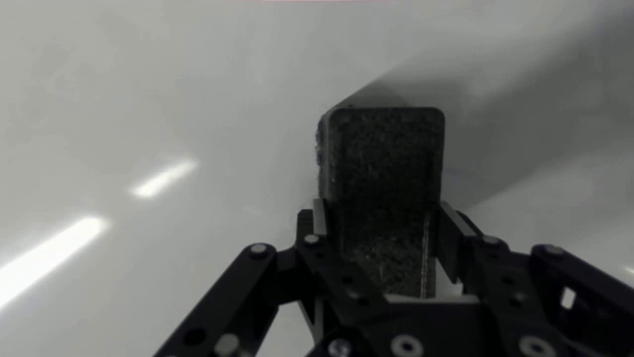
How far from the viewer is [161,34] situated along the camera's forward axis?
17.3 cm

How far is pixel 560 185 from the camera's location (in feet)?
0.619

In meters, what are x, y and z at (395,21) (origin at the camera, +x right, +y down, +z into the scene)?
(0.042, -0.079, 0.170)

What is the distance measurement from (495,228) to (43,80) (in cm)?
26.0

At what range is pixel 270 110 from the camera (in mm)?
182

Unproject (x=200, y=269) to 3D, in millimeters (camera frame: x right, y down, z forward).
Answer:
(-68, 56, 206)

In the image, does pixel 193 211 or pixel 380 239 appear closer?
pixel 380 239

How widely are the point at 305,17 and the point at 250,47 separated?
0.104 feet

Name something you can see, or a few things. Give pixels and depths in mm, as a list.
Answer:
- black whiteboard eraser (387, 153): 148 mm

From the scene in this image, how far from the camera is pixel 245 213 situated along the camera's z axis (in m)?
0.196

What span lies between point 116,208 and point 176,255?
0.144 feet

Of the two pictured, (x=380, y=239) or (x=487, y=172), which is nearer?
(x=380, y=239)

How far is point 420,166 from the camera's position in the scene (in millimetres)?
148

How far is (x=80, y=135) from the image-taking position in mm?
186

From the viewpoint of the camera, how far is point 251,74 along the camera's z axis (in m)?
0.178

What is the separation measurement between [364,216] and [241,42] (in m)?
0.108

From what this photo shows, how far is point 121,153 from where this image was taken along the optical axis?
0.188 meters
